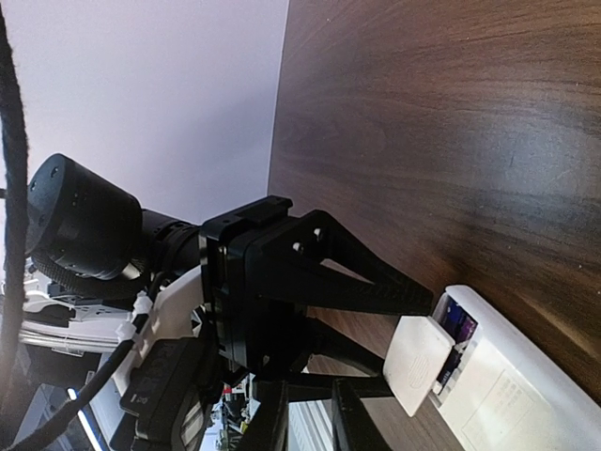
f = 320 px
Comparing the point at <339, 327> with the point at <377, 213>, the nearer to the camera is the point at <377, 213>.
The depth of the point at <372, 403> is 21 centimeters.
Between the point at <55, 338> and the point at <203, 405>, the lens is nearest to the point at <203, 405>.
